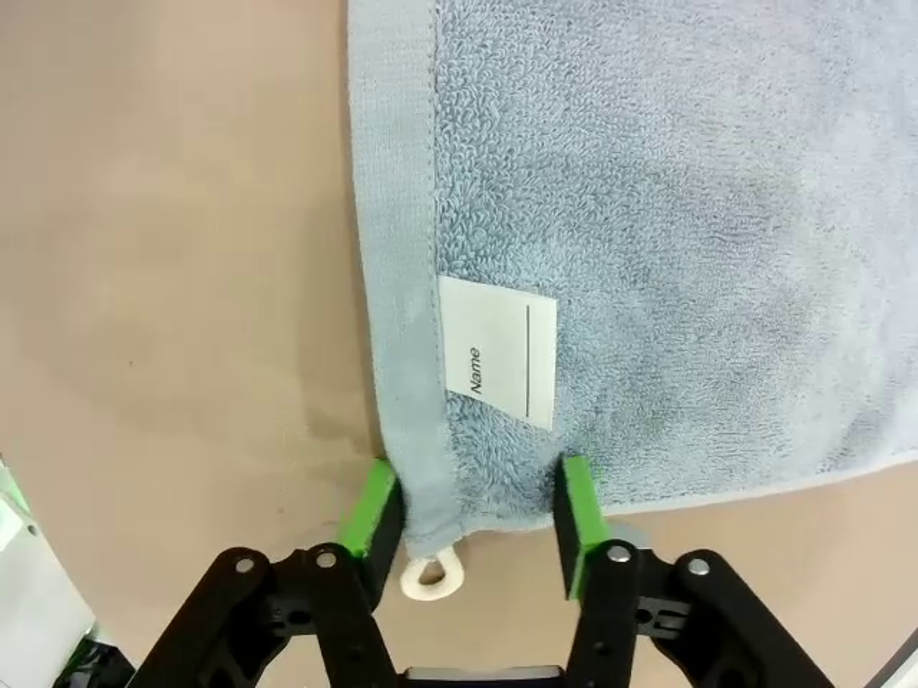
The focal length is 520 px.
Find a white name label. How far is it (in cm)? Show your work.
Location: (498, 350)
Endpoints: (443, 353), (555, 353)
Apparent size = 555 - 443 = 112 px
Real size: about 2.8 cm
Distance = focal length * real size / apparent size = 520 * 2.8 / 112 = 13.0 cm
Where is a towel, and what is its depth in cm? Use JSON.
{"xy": [689, 217], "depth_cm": 12.1}
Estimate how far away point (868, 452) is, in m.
0.163
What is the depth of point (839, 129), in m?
0.110
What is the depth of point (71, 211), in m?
0.109
